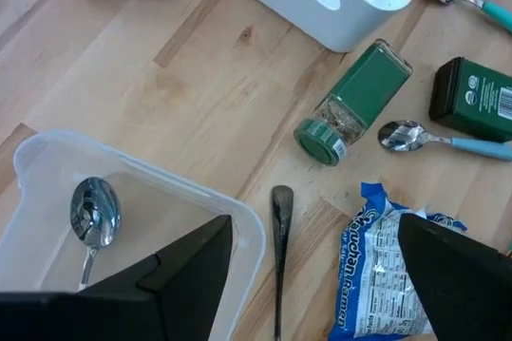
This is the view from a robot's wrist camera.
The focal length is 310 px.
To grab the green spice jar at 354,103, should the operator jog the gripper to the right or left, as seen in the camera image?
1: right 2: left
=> 1
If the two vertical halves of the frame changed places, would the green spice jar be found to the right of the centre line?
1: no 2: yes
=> 1
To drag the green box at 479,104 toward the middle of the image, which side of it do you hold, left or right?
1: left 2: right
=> 1
